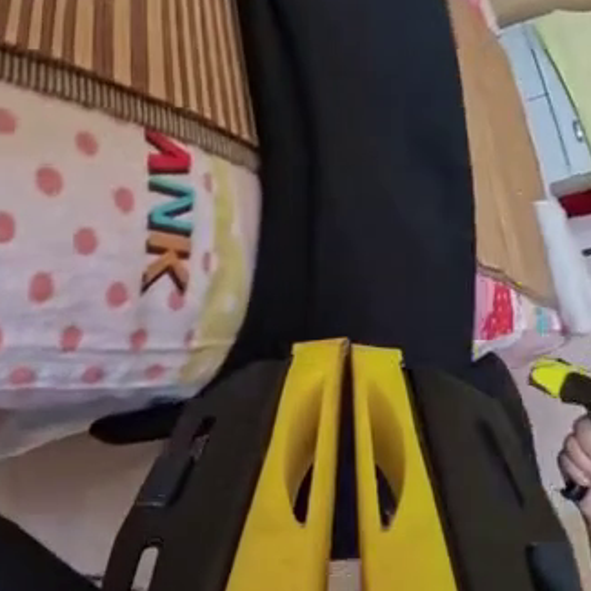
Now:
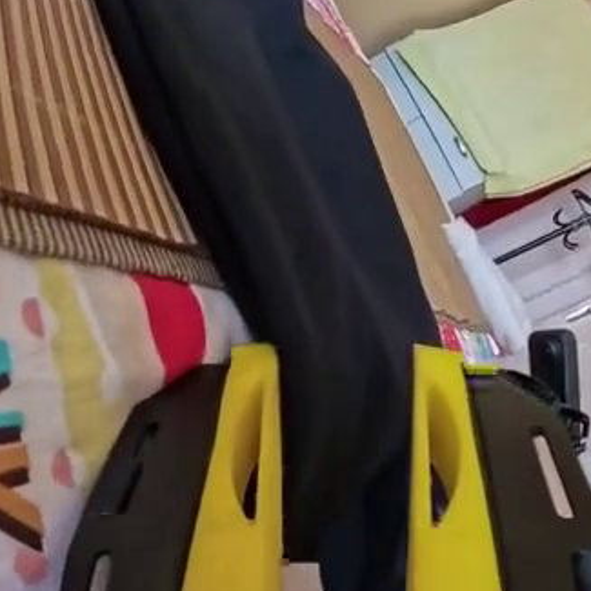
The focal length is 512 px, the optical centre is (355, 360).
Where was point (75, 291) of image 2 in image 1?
[229, 175]
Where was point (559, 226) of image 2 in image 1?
out of view
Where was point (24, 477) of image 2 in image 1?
[186, 257]
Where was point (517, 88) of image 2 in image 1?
out of view
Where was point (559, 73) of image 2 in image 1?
out of view
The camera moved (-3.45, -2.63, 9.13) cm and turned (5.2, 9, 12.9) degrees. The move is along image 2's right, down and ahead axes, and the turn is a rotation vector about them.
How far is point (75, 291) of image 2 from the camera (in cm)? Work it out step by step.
In image 1: (229, 175)
Lens distortion: too large to triangulate
Estimated depth ≈ 10.6 cm
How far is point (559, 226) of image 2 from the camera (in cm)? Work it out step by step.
In image 1: out of view, so can't triangulate
Estimated depth ≈ 225.9 cm
